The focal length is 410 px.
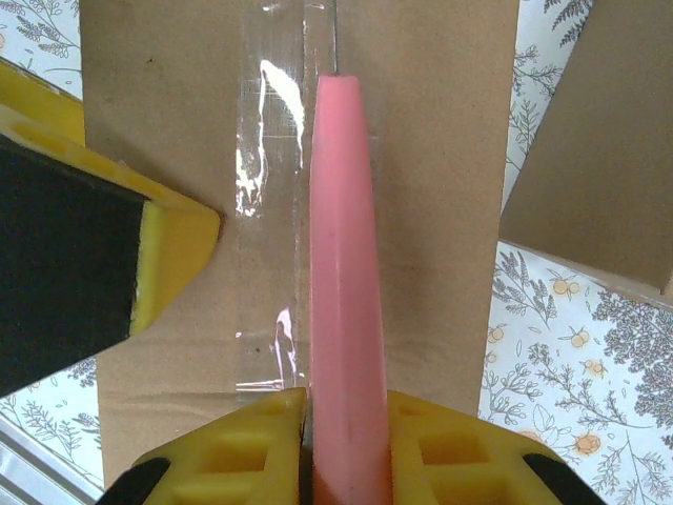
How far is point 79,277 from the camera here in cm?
8.3

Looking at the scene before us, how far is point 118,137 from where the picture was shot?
12.6 centimetres

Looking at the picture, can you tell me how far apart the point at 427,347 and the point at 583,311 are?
23.9 centimetres

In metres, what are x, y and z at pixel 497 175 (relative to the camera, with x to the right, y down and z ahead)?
(0.052, -0.025, 0.135)

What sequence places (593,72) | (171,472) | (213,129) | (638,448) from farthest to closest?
(638,448), (593,72), (213,129), (171,472)

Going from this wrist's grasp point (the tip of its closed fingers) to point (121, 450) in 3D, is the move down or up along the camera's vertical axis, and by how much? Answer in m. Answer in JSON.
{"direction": "down", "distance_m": 0.033}

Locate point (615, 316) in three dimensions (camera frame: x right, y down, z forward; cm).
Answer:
(21.9, 5.1, 32.2)

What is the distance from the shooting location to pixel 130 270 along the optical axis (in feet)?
0.30

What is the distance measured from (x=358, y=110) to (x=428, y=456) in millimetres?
63

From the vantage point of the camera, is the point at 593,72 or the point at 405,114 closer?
the point at 405,114

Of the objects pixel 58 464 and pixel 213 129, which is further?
pixel 58 464

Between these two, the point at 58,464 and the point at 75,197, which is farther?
the point at 58,464

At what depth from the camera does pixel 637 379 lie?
0.33 m

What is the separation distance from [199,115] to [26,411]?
0.32m

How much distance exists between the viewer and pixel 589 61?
25.7cm

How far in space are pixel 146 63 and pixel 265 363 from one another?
0.333 ft

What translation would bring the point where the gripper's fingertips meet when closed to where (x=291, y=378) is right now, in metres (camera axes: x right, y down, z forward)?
(-0.017, 0.007, 0.046)

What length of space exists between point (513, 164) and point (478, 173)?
0.615 ft

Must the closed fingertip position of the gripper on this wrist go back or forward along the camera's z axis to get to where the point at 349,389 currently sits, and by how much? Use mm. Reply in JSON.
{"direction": "back", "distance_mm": 32}

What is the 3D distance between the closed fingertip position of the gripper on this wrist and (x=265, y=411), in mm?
22

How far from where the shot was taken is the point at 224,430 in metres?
0.07

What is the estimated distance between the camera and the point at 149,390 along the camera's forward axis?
139 millimetres

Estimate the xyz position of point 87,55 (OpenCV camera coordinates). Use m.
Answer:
(-0.075, -0.059, 0.121)

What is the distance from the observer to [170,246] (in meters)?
0.10

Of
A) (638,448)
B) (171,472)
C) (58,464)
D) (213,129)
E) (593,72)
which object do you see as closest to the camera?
(171,472)

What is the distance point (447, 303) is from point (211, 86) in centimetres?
10.4

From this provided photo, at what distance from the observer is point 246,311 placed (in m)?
0.14
